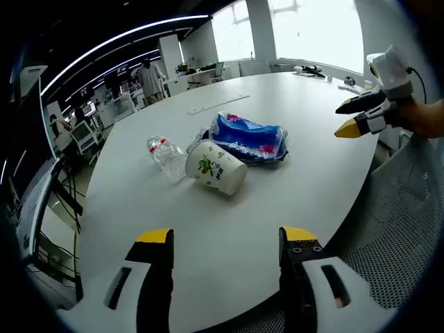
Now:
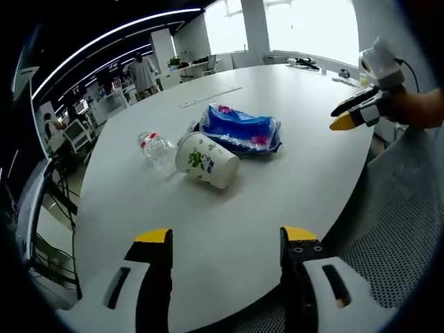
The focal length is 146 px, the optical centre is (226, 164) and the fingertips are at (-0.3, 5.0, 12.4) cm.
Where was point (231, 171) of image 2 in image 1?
[239, 178]
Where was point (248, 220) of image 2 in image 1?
[254, 225]
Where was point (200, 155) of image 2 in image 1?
[210, 162]
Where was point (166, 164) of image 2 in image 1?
[176, 170]
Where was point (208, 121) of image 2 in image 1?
[217, 129]
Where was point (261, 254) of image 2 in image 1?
[264, 259]
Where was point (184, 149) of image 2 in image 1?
[194, 156]
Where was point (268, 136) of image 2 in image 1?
[275, 144]
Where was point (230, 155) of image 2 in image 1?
[239, 163]
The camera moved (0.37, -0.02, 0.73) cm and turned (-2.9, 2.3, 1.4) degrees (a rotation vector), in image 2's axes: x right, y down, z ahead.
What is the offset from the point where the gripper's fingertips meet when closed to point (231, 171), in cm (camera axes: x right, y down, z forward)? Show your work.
Same point in image 1: (239, 178)
Lens distortion: small
Without the rotation = (239, 178) rotated by (2.9, -2.3, -1.4) degrees = (233, 170)
Shift in x = 233 - 231 = 2 px, too small to triangulate
Estimated depth ≈ 21.3 cm
Right of the camera = (x - centre x) × depth / focal length = (231 - 226) × 21.3 / 146 = 0.7 cm
Down from the camera = (y - centre y) × depth / focal length = (171 - 164) × 21.3 / 146 = 1.0 cm
Offset = (right, down, depth) - fingertips = (0.7, 1.0, 21.3) - (-0.3, 5.0, 12.4) = (1.0, -4.0, 8.9) cm
If I closed now, would that point be between the fingertips? no
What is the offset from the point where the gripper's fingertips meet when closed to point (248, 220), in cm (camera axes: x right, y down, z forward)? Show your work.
Same point in image 1: (254, 225)
Lens distortion: small
Without the rotation = (254, 225) rotated by (2.9, -2.3, -1.4) degrees = (249, 215)
Shift in y = 215 - 220 = -5 px, too small to triangulate
Estimated depth ≈ 18.3 cm
Right of the camera ≈ 2.9 cm
Down from the camera ≈ 7.4 cm
Offset = (right, down, depth) - fingertips = (2.9, 7.4, 18.3) - (-0.3, 5.0, 12.4) = (3.2, 2.4, 5.9) cm
If I closed now, would that point be between the fingertips? no
